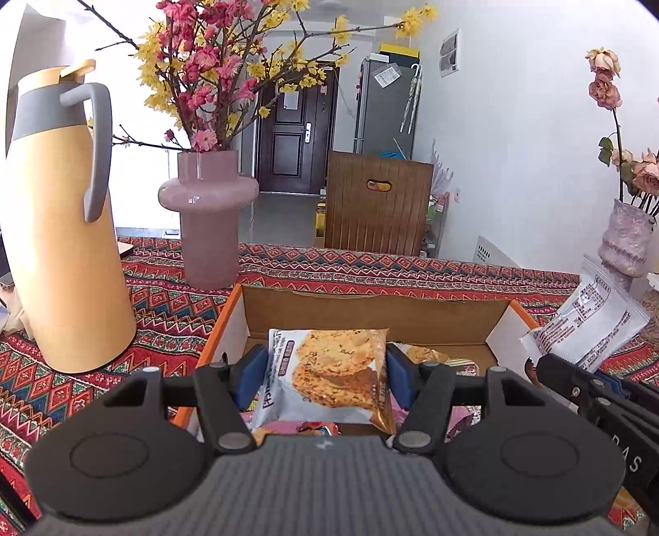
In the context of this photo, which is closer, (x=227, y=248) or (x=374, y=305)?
(x=374, y=305)

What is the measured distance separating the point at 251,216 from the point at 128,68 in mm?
2151

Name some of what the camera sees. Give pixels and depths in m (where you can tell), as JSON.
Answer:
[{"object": "white cookie packet", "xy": [329, 377], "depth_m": 0.127}, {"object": "tall yellow thermos jug", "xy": [61, 222]}, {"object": "open cardboard snack box", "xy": [370, 313], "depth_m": 0.329}, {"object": "wooden chair", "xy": [377, 203], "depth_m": 1.098}]

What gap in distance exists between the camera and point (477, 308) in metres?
0.329

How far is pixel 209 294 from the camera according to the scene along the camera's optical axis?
1.386ft

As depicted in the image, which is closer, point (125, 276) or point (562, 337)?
point (562, 337)

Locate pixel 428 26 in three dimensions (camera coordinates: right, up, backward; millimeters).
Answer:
(954, 2309, -2042)

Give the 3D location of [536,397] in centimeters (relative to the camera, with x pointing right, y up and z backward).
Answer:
(6.3, -3.6, -7.0)

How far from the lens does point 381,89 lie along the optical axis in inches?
98.70

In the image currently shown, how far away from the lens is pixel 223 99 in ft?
1.023

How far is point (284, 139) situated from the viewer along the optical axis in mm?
4345

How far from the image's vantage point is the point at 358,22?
3018 millimetres

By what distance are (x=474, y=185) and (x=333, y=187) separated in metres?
0.935

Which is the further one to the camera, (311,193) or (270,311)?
(311,193)

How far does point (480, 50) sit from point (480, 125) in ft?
1.603

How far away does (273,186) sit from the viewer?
4.592 metres

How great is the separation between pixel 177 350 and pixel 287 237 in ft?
8.720

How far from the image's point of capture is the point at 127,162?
2.244m
